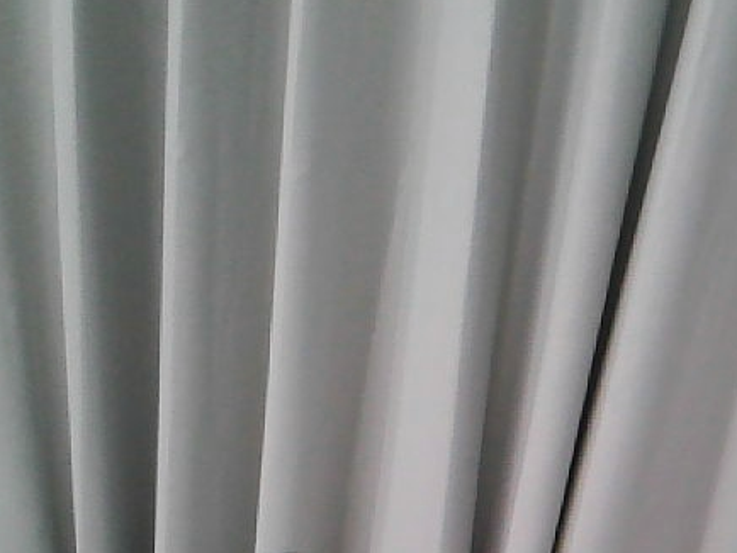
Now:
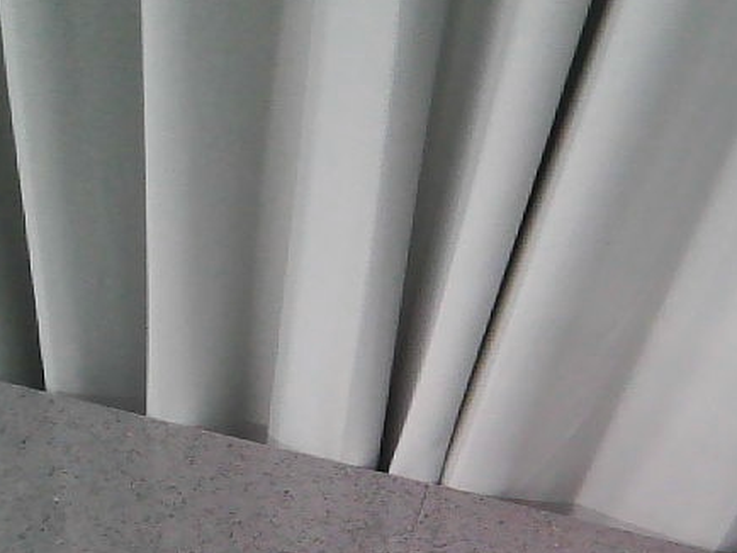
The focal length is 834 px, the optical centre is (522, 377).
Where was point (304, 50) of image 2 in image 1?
[386, 363]
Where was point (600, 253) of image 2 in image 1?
[635, 497]
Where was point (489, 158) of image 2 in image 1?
[534, 425]
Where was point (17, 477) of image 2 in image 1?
out of view
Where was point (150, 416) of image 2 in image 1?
out of view
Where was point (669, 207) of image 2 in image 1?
[688, 454]
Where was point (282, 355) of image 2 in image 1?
out of view
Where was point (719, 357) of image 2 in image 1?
out of view
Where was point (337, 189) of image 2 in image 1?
[412, 464]
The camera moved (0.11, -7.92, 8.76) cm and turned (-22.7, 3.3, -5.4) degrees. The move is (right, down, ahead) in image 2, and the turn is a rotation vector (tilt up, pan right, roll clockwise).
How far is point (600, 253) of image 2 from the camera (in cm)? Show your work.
Same point in image 1: (635, 497)
Lens distortion: small
Corrected for the turn = (635, 497) rotated by (22.7, -3.3, 5.4) degrees = (592, 170)
Disparity in y = 170 - 253 = -83 px
Pixels from centre = 170 - 377 = -207 px
Depth = (focal length * move down - pixels from centre * move ahead) / disparity = (834 * (-7.92) - (-207) * 8.76) / (-83) = (-6605.28 - (-1813.32)) / (-83) = -4791.96 / (-83) = 57.7 cm
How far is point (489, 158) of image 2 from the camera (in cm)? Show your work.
Same point in image 1: (534, 425)
Lens distortion: small
Corrected for the turn = (534, 425) rotated by (22.7, -3.3, 5.4) degrees = (496, 82)
Disparity in y = 82 - 158 = -76 px
Pixels from centre = 82 - 377 = -295 px
Depth = (focal length * move down - pixels from centre * move ahead) / disparity = (834 * (-7.92) - (-295) * 8.76) / (-76) = (-6605.28 - (-2584.2)) / (-76) = -4021.08 / (-76) = 52.9 cm
